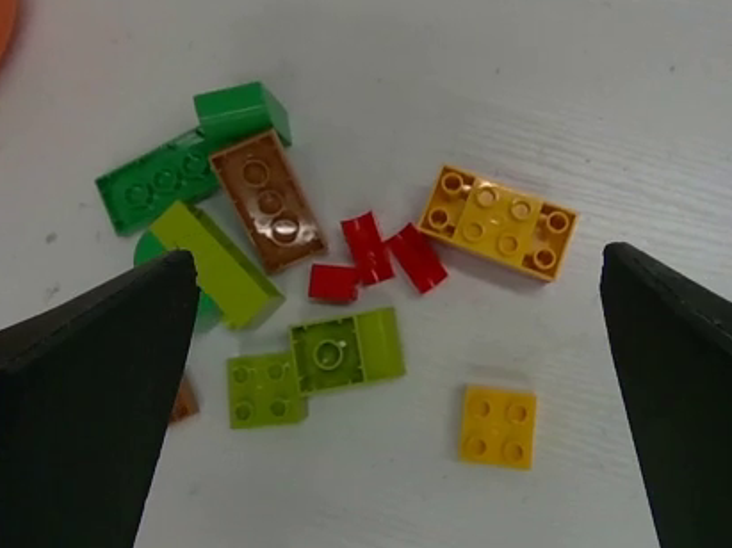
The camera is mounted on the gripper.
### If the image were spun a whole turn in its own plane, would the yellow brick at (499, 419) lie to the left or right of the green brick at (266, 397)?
right

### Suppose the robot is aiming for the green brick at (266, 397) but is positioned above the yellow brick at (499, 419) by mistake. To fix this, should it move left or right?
left

